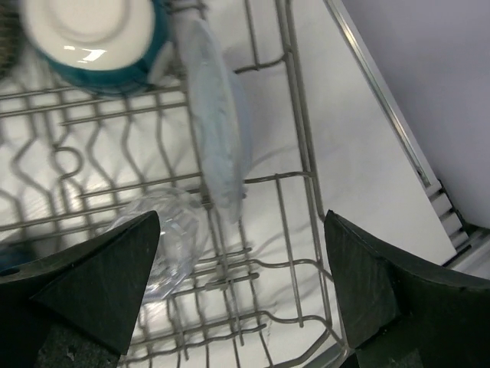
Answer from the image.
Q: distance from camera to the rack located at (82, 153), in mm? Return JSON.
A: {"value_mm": 286}
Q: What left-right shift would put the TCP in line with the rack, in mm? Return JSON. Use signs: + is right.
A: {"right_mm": -157}
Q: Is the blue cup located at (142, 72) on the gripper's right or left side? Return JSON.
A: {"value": "left"}
